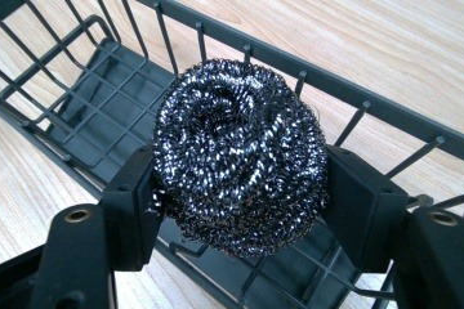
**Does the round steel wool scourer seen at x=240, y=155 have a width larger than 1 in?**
yes

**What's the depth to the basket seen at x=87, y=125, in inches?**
8.1 in

